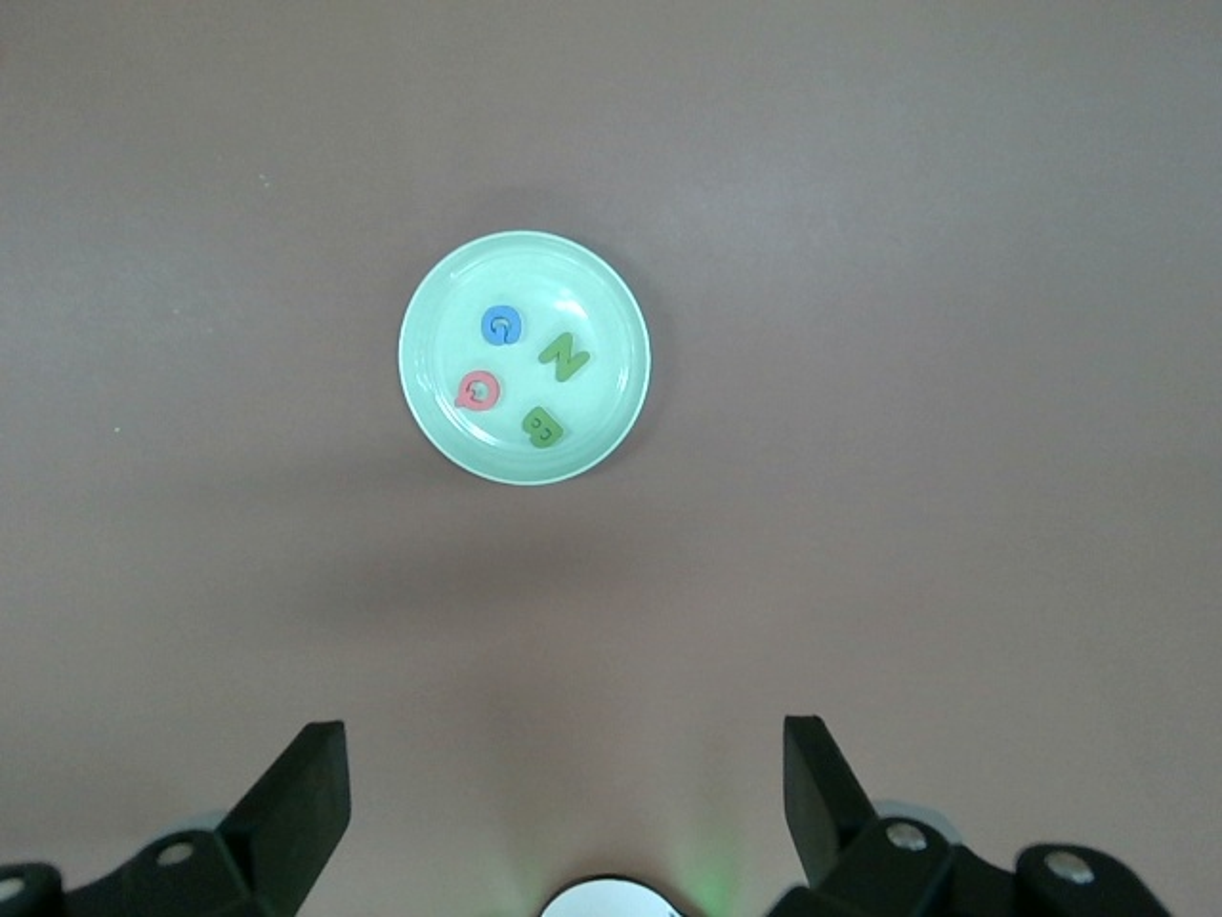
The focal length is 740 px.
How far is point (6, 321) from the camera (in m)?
0.608
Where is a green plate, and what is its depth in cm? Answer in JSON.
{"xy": [524, 342], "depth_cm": 59.9}
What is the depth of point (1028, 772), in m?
0.667
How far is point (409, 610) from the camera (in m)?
0.650
